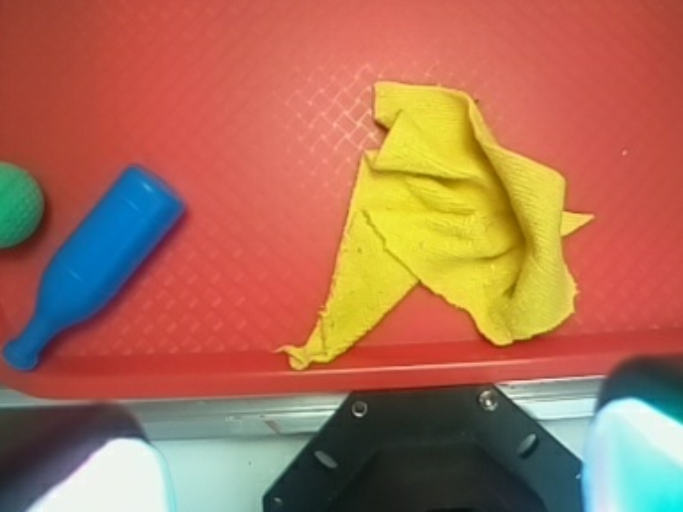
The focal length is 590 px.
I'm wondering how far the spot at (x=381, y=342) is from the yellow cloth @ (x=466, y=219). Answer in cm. approximately 7.2 cm
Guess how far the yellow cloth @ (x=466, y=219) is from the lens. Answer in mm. approximately 267 mm
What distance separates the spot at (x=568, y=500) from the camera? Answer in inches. approximately 10.2 in
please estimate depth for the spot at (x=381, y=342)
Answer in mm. approximately 285 mm
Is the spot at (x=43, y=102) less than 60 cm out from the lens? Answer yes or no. yes
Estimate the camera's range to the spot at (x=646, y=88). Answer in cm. approximately 28.2 cm
